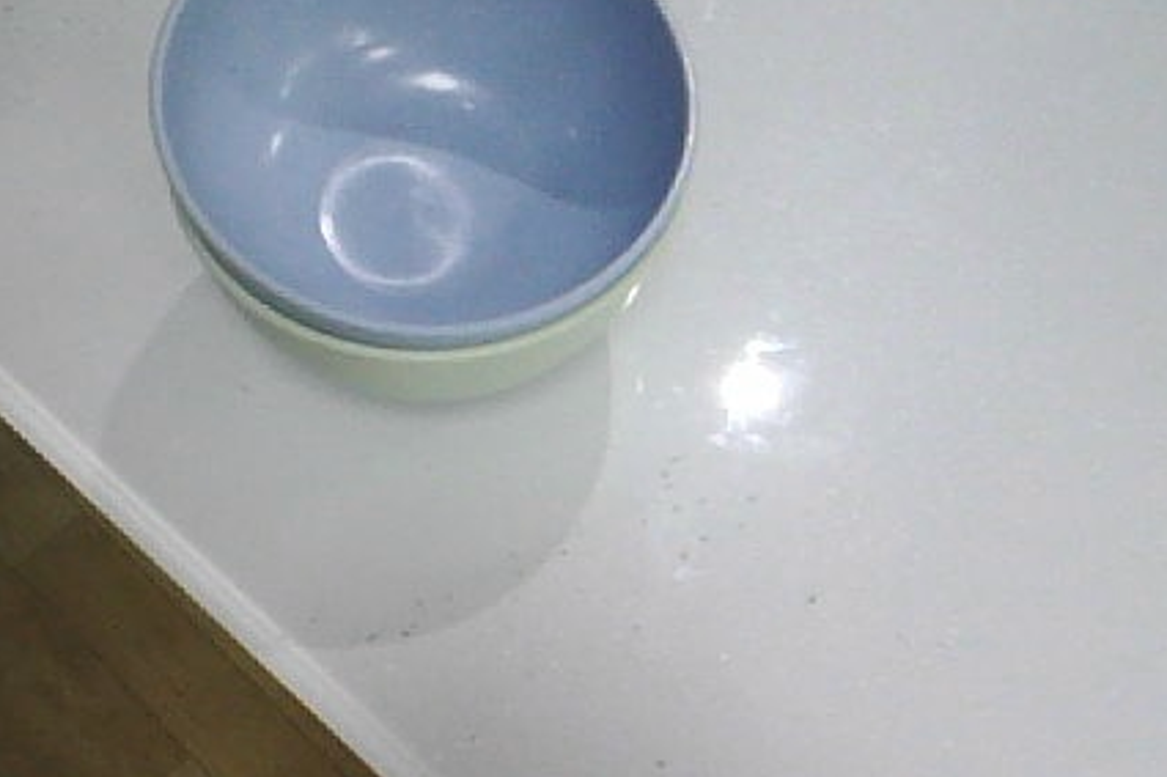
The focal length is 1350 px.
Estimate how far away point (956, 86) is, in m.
0.430
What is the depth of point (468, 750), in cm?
34.4
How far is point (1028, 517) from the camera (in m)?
0.368
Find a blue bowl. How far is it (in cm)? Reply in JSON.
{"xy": [426, 146], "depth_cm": 39.3}
